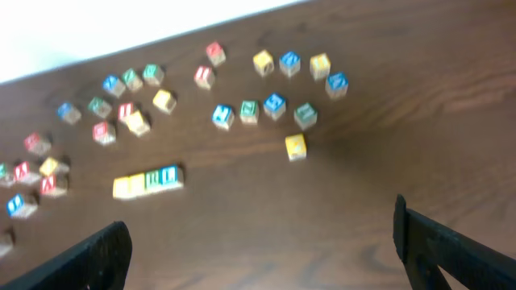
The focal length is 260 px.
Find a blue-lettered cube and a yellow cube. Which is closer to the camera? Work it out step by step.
Blue-lettered cube: at (337, 84), depth ~ 46.9 cm
Yellow cube: at (262, 60), depth ~ 51.8 cm
Comparison: 46.9 < 51.8
Closer: blue-lettered cube
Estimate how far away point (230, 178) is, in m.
0.47
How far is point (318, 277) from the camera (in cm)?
38.2
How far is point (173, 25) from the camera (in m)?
0.61
